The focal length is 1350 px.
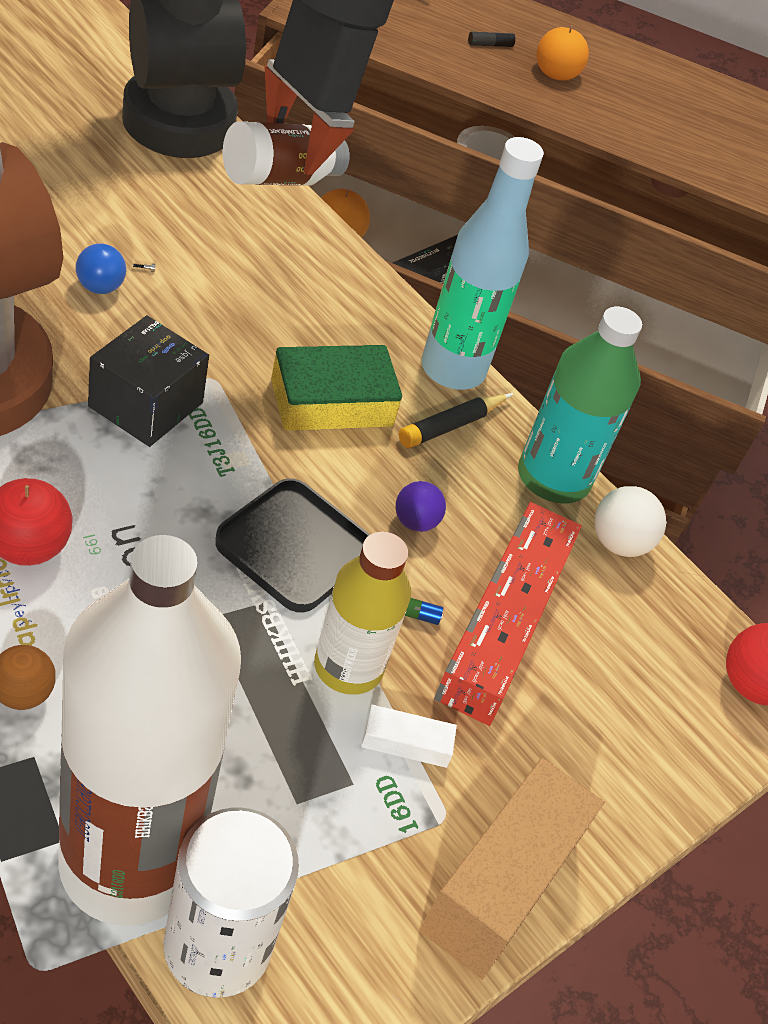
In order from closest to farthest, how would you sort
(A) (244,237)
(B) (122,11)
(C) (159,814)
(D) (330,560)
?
(C) (159,814)
(D) (330,560)
(A) (244,237)
(B) (122,11)

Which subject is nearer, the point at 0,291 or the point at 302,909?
the point at 302,909

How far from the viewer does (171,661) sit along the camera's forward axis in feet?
2.091

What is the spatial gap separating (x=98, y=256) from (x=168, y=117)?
0.226 meters

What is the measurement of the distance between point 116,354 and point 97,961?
86.1cm

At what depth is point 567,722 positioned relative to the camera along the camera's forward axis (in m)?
0.982

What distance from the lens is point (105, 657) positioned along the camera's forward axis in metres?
0.641

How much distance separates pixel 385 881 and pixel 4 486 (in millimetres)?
380

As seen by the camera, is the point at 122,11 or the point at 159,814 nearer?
the point at 159,814

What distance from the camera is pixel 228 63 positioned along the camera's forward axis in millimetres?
1260

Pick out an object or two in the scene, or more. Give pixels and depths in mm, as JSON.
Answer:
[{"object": "ball", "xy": [25, 677], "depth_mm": 874}, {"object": "box", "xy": [147, 380], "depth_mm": 1038}]

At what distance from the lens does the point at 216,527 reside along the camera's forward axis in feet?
3.389

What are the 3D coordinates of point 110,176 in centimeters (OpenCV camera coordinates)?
(-25.8, -31.7, 127.6)

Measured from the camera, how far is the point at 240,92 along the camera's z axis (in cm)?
182.4

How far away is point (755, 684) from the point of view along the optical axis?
3.259 ft

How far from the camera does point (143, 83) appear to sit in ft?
4.142

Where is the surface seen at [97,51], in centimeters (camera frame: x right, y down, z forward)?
(-29.7, -47.7, 140.1)

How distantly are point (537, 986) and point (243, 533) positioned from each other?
91.7 centimetres
